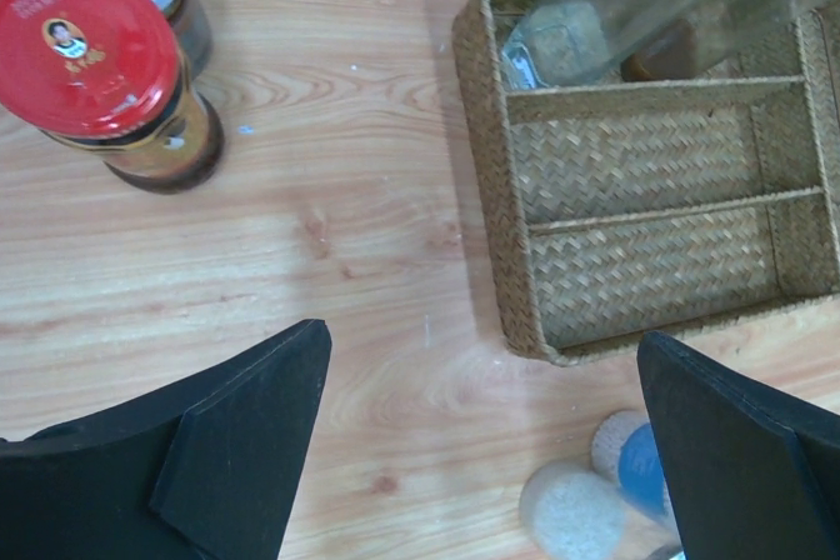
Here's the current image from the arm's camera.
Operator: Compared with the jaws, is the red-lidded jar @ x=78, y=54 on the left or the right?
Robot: left
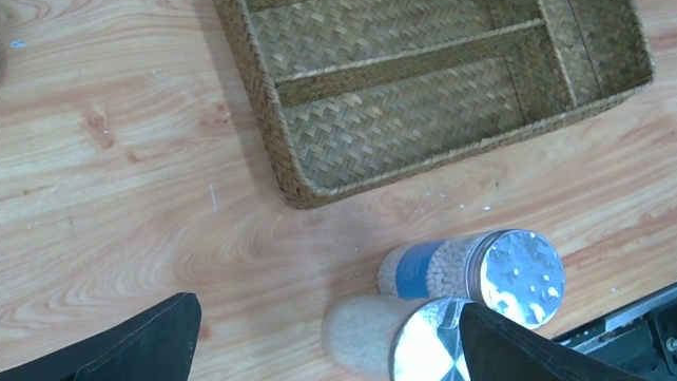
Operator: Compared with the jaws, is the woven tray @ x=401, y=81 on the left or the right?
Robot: right
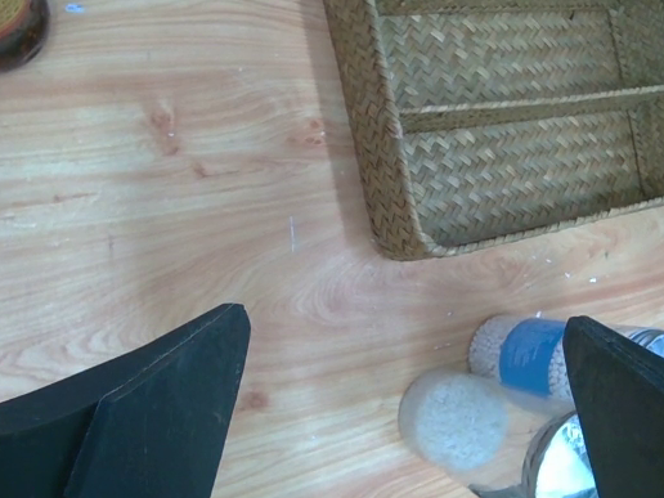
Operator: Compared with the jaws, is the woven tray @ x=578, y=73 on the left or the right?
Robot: right
